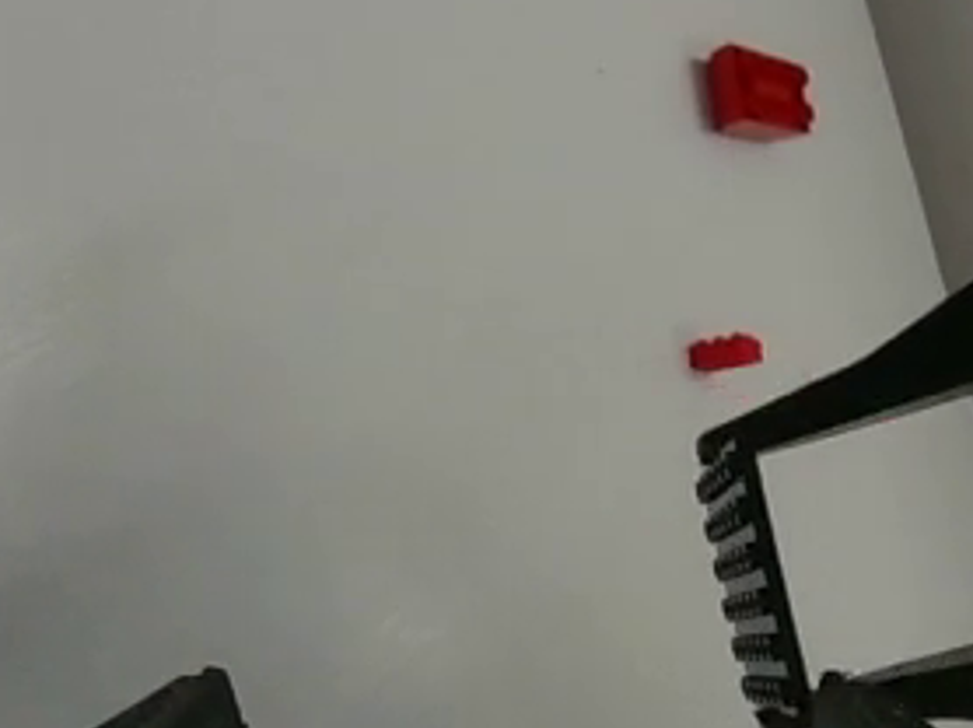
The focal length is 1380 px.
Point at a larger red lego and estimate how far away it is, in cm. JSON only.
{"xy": [761, 89], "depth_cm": 57.4}
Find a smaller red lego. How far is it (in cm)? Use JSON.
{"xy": [726, 348], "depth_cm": 53.4}
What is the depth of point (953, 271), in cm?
84.3
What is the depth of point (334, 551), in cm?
37.1
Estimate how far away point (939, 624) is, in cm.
71.7
